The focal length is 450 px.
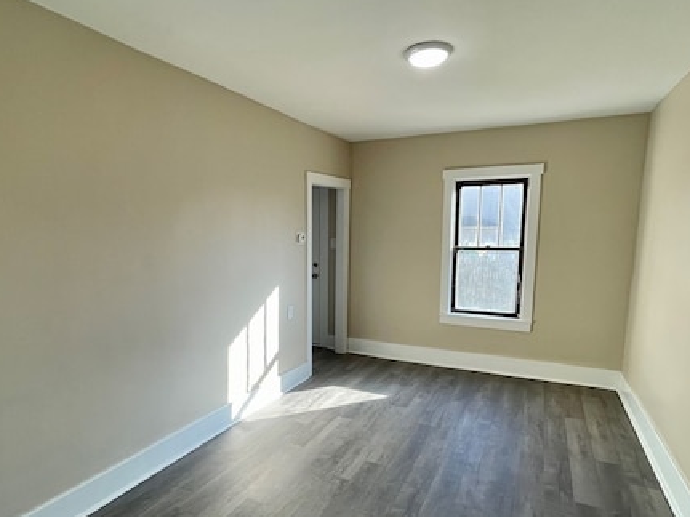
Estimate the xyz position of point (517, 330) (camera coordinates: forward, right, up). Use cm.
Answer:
(452, 171, -73)

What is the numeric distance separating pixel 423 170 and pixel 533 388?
2399 mm

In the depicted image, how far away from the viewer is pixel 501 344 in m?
4.61

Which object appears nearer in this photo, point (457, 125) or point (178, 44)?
point (178, 44)

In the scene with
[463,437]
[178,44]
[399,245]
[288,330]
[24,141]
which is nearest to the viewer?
[24,141]

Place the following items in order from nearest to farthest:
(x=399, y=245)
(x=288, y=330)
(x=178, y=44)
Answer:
(x=178, y=44) → (x=288, y=330) → (x=399, y=245)

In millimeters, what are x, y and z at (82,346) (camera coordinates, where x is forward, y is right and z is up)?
(2181, -1326, -448)

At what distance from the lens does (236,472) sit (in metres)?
2.64

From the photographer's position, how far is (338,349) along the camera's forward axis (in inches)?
209

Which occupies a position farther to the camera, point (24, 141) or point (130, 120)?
point (130, 120)

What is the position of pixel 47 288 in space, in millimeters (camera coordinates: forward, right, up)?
(2015, -1381, -145)

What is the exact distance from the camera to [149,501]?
2314mm

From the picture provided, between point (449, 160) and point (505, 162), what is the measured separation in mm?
535

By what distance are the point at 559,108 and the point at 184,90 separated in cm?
288

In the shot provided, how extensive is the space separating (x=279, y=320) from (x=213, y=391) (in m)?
0.96

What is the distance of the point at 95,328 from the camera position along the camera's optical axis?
224 cm

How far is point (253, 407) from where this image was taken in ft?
11.7

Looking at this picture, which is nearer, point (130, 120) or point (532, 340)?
point (130, 120)

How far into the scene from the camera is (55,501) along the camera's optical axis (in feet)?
6.69

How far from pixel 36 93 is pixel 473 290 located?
4.03 metres

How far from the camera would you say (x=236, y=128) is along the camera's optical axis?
3279 mm

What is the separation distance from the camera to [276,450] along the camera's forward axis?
2.94m

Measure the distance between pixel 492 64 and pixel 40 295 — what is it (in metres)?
2.72
